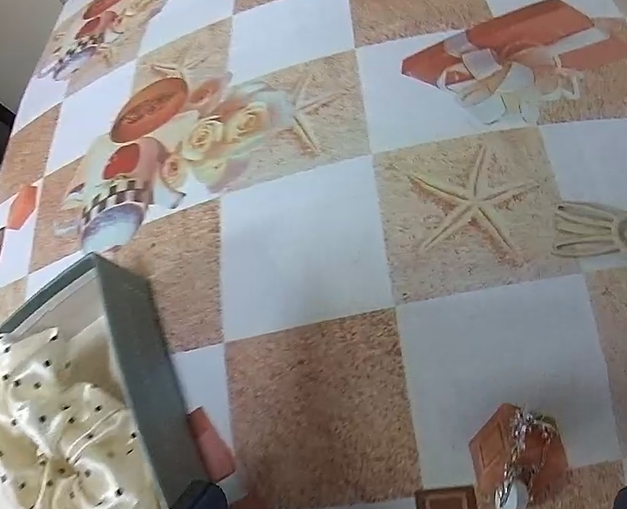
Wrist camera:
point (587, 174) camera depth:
15.3 cm
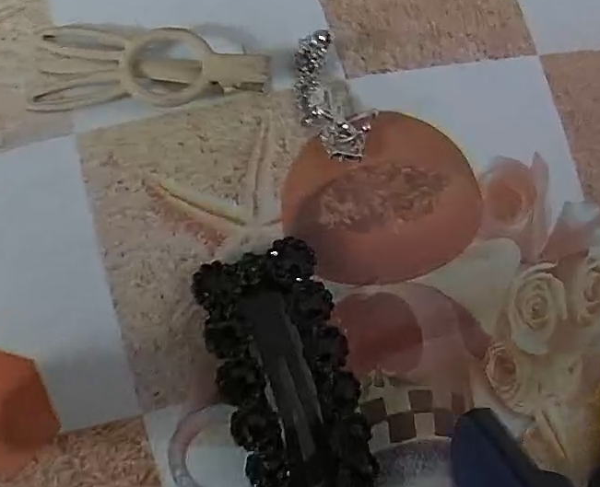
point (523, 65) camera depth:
15.4 cm
